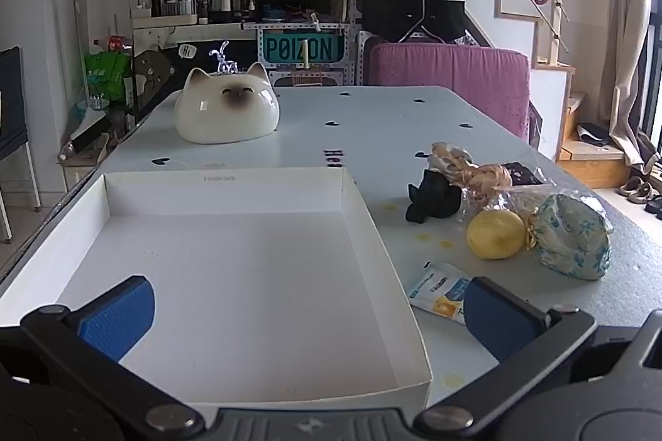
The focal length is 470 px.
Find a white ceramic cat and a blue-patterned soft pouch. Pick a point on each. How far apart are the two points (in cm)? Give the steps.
White ceramic cat: at (220, 108), depth ≈ 72.3 cm
Blue-patterned soft pouch: at (569, 233), depth ≈ 37.2 cm
Offset in the image plane ≈ 40.2 cm
Depth offset = 72.3 - 37.2 = 35.1 cm
Straight-line distance = √(offset in the image plane² + depth offset²) = √(40.2² + 35.1²) = 53.4 cm
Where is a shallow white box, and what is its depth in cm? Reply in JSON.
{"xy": [283, 306], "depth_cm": 35.2}
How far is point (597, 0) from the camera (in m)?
2.386
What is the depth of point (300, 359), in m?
0.297
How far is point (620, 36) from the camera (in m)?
2.346
